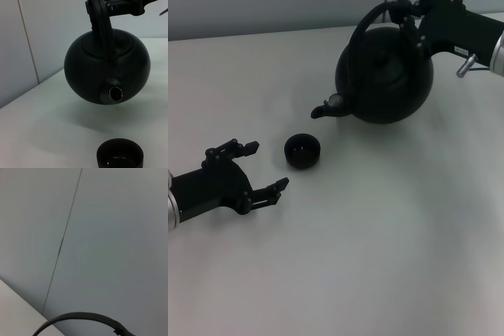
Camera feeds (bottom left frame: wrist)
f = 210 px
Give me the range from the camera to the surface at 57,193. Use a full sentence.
The estimated depth of the surface at 57,193 from the camera is 57 cm.
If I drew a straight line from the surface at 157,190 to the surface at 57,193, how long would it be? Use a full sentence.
The estimated distance from the surface at 57,193 to the surface at 157,190 is 27 cm.
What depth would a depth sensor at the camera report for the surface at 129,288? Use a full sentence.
The distance between the lens and the surface at 129,288 is 42 cm.
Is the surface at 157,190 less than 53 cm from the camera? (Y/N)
Y.
